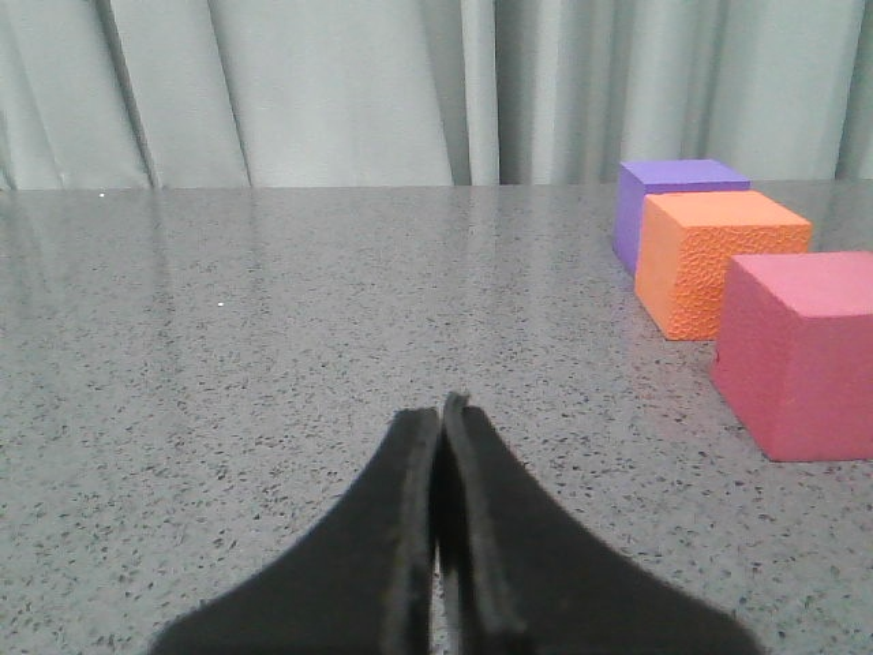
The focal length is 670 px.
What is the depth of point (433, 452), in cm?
10.4
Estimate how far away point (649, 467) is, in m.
0.244
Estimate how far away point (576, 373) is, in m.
0.308
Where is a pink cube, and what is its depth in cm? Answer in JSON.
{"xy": [793, 367], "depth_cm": 23.0}
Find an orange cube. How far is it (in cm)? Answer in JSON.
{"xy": [692, 232], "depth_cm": 31.3}
